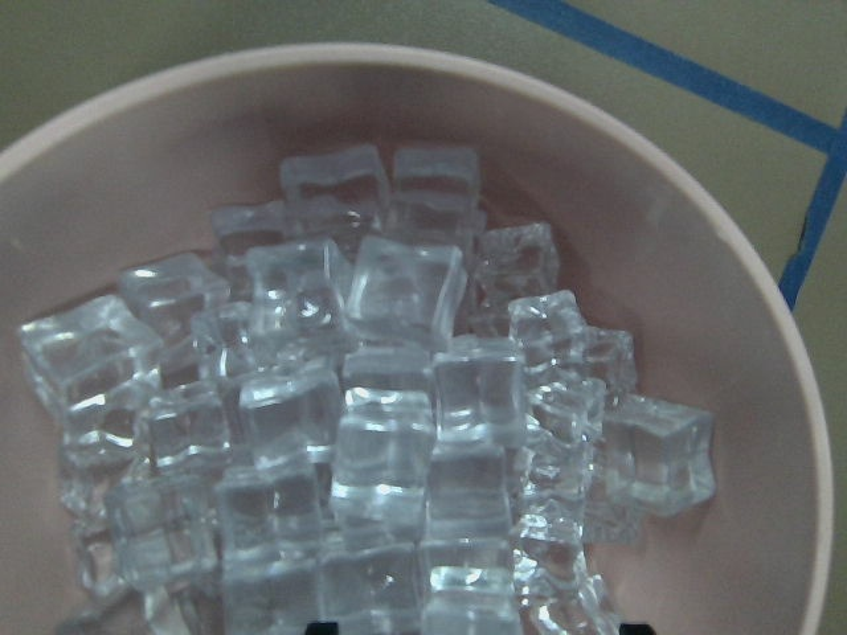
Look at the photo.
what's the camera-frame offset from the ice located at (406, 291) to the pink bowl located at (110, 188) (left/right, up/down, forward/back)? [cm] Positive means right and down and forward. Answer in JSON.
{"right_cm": -6.0, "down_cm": -2.0, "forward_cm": -2.0}
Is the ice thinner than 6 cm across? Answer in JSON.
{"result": true}
